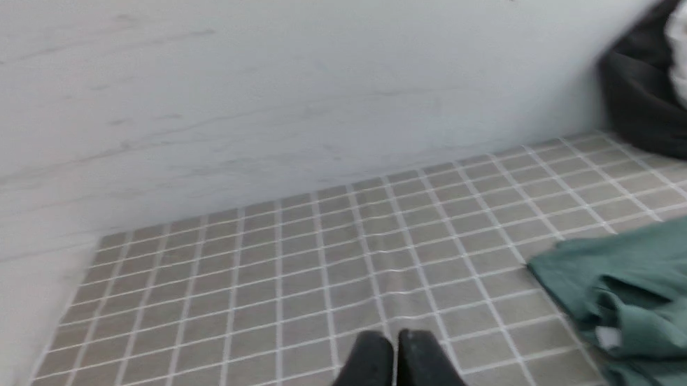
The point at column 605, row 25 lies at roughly 76 cm from the camera.
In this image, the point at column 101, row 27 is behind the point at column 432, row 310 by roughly 17 cm.
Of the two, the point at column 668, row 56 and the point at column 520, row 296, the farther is the point at column 668, row 56.
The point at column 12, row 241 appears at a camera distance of 84 cm.
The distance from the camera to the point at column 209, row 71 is 76 cm.
